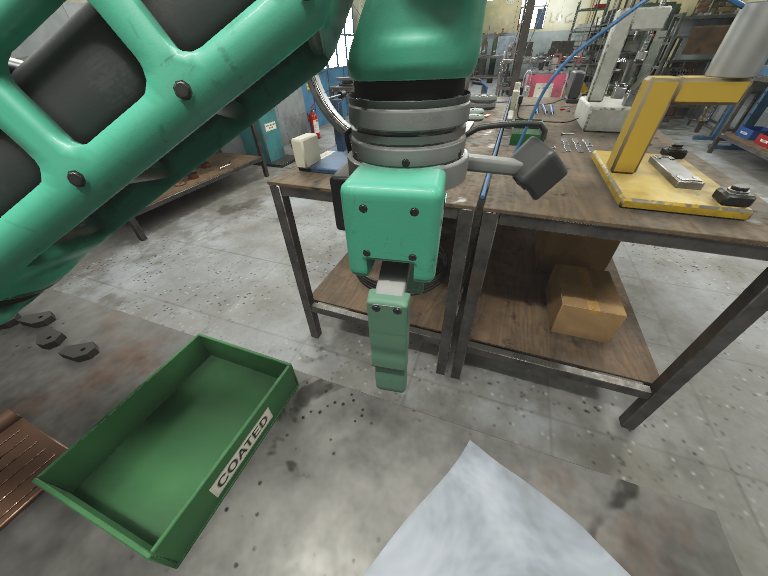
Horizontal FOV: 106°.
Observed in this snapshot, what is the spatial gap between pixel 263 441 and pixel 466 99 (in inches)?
15.45

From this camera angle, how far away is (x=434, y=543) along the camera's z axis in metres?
0.273

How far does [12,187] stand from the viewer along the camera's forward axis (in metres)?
0.114

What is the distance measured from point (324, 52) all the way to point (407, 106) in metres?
0.052

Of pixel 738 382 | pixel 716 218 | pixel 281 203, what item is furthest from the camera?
pixel 738 382

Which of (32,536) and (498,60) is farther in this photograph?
(498,60)

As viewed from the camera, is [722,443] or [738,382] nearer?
[722,443]

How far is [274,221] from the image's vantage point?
269.7 cm

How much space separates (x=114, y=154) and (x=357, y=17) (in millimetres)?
8445

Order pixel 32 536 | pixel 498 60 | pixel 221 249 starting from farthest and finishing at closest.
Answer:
pixel 498 60 > pixel 221 249 > pixel 32 536

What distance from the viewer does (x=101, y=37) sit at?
9.9 centimetres

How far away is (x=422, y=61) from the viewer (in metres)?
0.118

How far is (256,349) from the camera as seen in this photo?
154.0 centimetres

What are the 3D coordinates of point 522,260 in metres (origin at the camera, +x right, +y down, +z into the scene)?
(0.794, -0.158, 1.670)

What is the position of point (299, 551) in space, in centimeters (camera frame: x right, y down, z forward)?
(-7.9, 24.7, 27.3)

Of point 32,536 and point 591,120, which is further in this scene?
point 591,120

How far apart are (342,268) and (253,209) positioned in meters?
1.785

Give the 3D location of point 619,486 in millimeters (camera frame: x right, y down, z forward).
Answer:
(247, 208, 305)

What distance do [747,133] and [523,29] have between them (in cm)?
345.0

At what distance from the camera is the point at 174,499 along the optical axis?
11.96 inches

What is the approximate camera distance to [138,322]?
1.684ft

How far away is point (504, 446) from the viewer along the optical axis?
33.9 cm

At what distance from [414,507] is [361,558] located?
0.064 m
